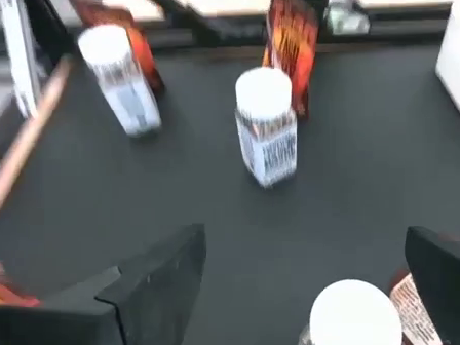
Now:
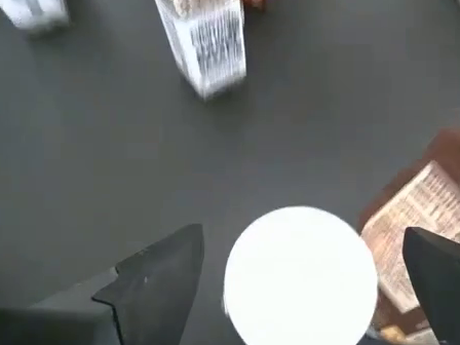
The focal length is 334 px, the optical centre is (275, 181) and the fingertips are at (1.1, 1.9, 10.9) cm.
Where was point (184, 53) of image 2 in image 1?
[254, 159]
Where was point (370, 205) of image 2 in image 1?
[394, 276]
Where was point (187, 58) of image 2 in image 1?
[256, 162]
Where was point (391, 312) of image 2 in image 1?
out of view
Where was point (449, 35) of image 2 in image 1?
[451, 137]
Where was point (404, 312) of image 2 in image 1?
out of view
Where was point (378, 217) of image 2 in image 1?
[401, 283]
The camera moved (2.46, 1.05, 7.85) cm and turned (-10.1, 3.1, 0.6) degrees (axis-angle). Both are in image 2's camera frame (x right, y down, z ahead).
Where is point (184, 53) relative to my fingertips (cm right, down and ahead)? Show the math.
Same point in image 1: (254, 159)
Lens distortion: small
Without the rotation = (254, 159) rotated by (10.1, -3.1, -0.6) degrees = (234, 99)
Disparity in x = 234 - 184 = 50 px
Pixels from centre = 234 - 275 = -41 px
Depth = (focal length × move right - pixels from centre × move ahead) / disparity = (334 × 2.46 - (-41) × 7.85) / 50 = (821.64 - (-321.85)) / 50 = 1143.49 / 50 = 22.9 cm
Right of the camera = (x - centre x) × depth / focal length = (184 - 275) × 22.9 / 334 = -6.2 cm
Down from the camera = (y - centre y) × depth / focal length = (53 - 181) × 22.9 / 334 = -8.8 cm
From the fingertips = (right, down, depth) - fingertips = (-6.2, -8.8, 22.9) - (1.1, 1.9, 10.9) = (-7.3, -10.7, 12.0) cm
If I closed now, would that point be between the fingertips? no
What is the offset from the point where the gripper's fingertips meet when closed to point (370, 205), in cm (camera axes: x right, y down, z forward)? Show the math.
Same point in image 1: (394, 276)
Lens distortion: small
Without the rotation = (394, 276) rotated by (10.1, -3.1, -0.6) degrees = (371, 213)
Disparity in y = 213 - 205 = 8 px, too small to triangulate
Depth by eye ≈ 14.6 cm
Right of the camera = (x - centre x) × depth / focal length = (370 - 275) × 14.6 / 334 = 4.2 cm
Down from the camera = (y - centre y) × depth / focal length = (205 - 181) × 14.6 / 334 = 1.0 cm
From the fingertips = (right, down, depth) - fingertips = (4.2, 1.0, 14.6) - (1.1, 1.9, 10.9) = (3.1, -0.9, 3.7) cm
If I closed now, would that point be between the fingertips? no
